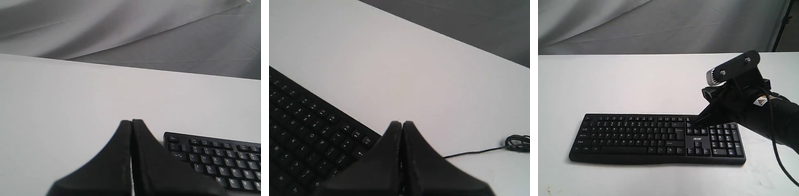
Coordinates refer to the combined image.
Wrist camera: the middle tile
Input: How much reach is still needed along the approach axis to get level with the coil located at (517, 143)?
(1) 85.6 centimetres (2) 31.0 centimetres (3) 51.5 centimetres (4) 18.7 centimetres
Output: (4) 18.7 centimetres
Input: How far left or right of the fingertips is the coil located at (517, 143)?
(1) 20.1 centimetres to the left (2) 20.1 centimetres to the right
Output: (2) 20.1 centimetres to the right
